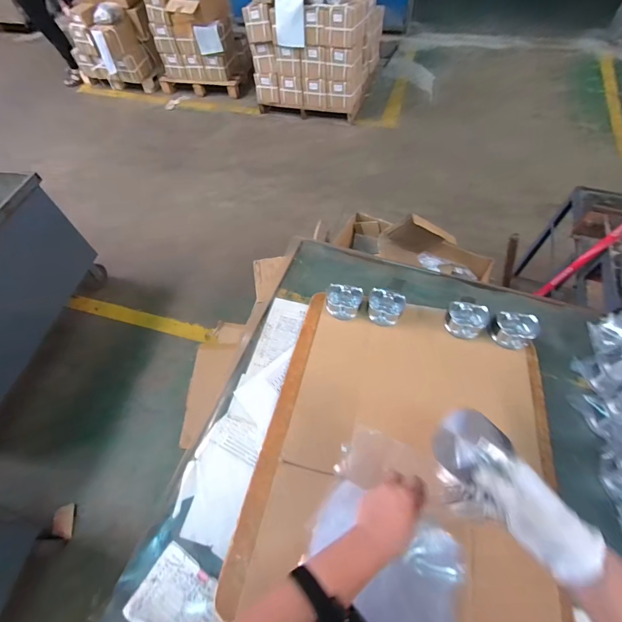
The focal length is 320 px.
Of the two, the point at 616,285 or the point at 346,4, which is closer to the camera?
the point at 616,285

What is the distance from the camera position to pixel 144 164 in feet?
7.445

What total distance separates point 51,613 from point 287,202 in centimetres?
209.8

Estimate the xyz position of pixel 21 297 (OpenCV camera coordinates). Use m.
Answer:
(-1.207, -0.055, 1.343)

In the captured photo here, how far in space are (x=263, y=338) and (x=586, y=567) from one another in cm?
59.0

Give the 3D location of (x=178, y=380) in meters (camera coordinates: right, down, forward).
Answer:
(-0.623, 0.330, 1.518)

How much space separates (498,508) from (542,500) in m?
0.057

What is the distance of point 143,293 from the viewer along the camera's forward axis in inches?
72.61

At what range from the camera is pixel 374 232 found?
4.363 ft

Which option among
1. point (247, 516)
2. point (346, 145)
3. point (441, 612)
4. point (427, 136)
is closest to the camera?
point (441, 612)

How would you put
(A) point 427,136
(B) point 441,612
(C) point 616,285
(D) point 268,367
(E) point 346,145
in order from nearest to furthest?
(B) point 441,612, (D) point 268,367, (C) point 616,285, (A) point 427,136, (E) point 346,145

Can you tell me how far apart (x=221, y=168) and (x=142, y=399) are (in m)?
1.586

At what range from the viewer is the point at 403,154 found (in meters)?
2.010

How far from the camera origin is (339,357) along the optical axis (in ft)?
2.282

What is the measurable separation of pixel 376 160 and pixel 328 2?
1.085 metres

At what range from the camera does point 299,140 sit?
2348 millimetres

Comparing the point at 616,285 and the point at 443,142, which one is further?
the point at 443,142

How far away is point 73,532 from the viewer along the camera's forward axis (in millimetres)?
1187

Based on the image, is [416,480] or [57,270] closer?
[416,480]

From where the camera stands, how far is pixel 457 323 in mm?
693

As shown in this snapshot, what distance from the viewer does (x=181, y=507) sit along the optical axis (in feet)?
1.812

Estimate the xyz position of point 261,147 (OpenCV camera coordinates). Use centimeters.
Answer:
(-35.7, -118.1, 232.7)

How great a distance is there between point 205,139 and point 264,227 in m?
1.037
